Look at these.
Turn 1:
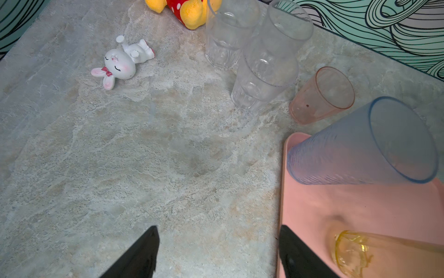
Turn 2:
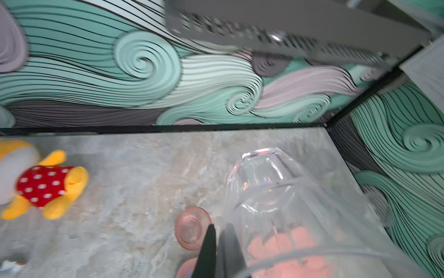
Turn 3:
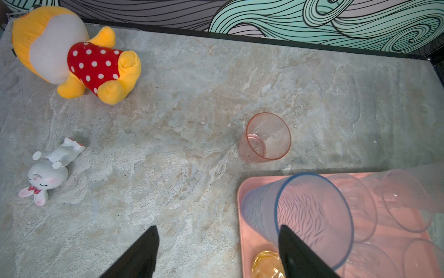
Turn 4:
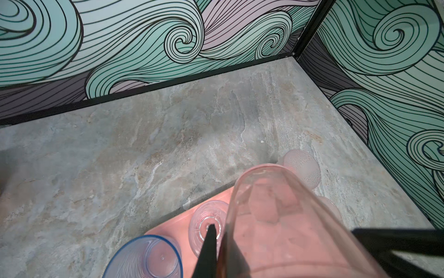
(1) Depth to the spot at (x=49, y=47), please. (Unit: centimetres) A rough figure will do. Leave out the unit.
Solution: 31
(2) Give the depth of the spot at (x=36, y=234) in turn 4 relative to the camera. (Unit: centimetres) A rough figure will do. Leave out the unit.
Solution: 28
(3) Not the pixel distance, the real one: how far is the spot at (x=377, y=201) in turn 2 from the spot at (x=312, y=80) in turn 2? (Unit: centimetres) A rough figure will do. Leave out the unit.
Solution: 51
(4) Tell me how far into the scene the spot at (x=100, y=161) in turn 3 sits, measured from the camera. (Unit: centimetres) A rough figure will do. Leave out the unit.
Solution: 27
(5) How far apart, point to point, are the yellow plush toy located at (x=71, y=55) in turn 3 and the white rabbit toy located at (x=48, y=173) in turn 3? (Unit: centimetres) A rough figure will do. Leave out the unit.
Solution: 17
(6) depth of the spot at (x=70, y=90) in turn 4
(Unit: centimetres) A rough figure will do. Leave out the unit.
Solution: 39
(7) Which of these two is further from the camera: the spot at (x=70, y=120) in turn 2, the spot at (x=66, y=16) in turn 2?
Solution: spot at (x=70, y=120) in turn 2
